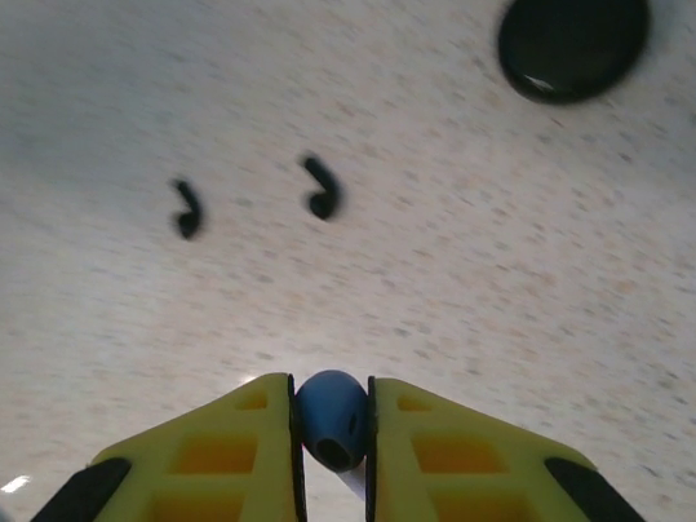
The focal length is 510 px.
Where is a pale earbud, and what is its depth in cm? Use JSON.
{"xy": [332, 421], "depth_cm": 7.8}
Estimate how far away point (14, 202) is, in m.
0.334
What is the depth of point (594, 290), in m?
0.180
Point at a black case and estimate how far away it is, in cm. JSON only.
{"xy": [575, 32], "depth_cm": 16.7}
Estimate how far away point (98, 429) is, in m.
0.292
